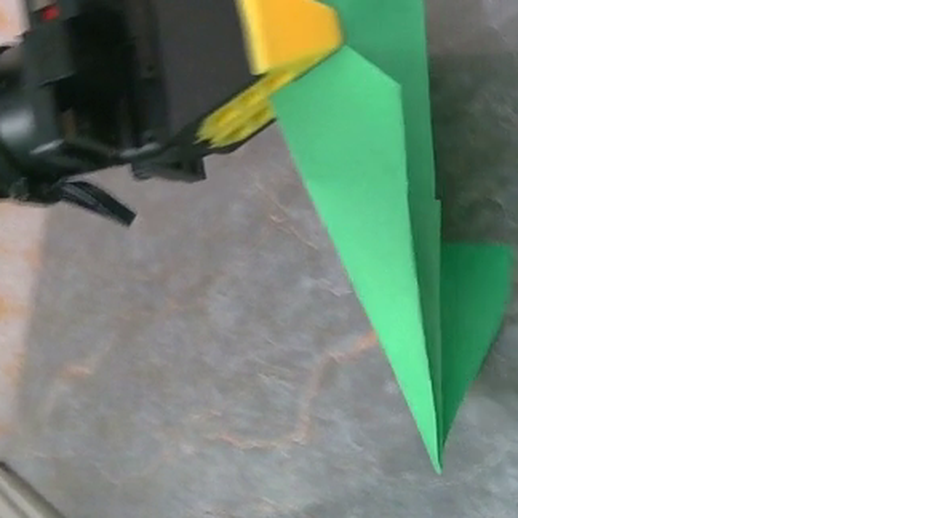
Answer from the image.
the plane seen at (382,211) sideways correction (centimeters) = right 3.8
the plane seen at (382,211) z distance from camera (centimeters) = 21.5
